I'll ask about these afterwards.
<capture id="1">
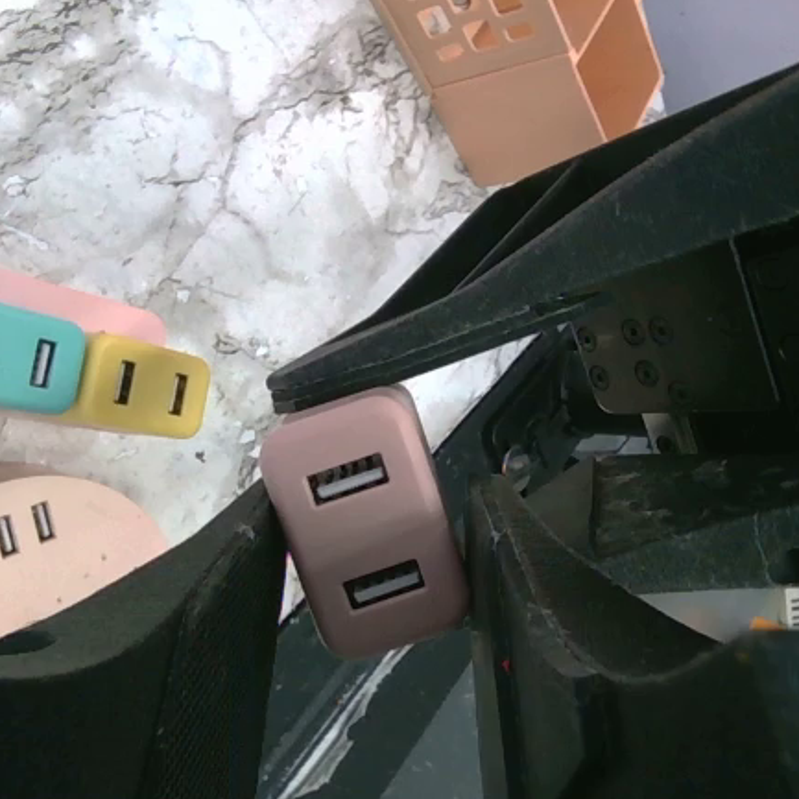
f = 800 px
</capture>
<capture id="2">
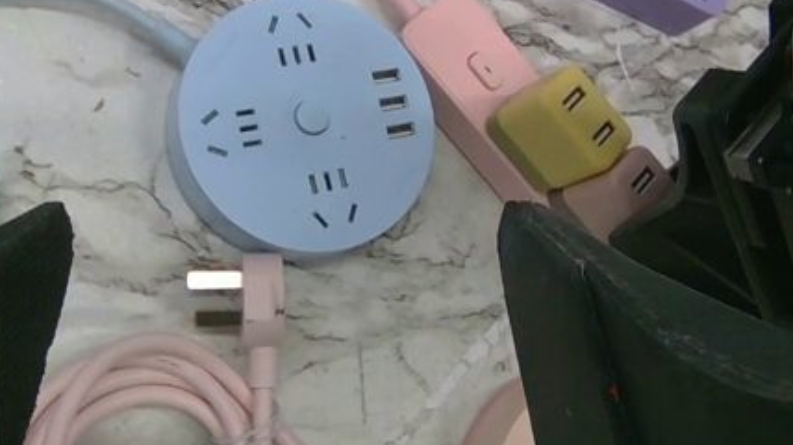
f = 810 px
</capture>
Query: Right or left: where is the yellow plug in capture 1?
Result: left
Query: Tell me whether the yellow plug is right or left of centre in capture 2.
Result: right
